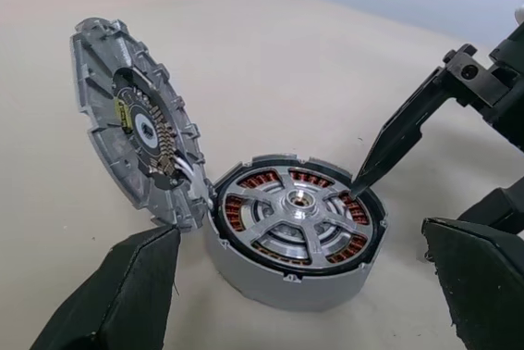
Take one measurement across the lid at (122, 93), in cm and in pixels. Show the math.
Actual span ≈ 8.4 cm
Opposite edges: (83, 20), (194, 228)
Span in the image = sqrt((194 - 83)^2 + (228 - 20)^2) = 236 px
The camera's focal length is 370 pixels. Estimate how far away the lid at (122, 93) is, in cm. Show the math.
Distance = focal length * actual span / span in the image = 370 * 8.4 / 236 = 13.2 cm
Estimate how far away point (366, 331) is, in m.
0.157
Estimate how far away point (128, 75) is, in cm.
13.1
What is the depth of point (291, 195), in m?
0.180
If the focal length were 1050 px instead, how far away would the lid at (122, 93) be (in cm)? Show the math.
Distance = focal length * actual span / span in the image = 1050 * 8.4 / 236 = 37.4 cm
